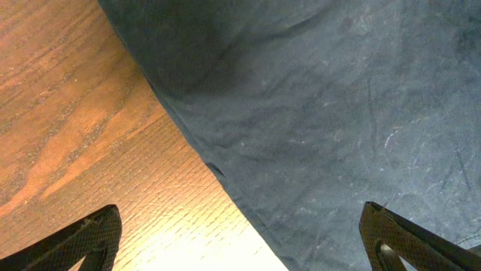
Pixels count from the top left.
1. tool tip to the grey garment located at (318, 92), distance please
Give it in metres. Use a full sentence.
The separation between the fingertips and the grey garment measures 0.152 m.
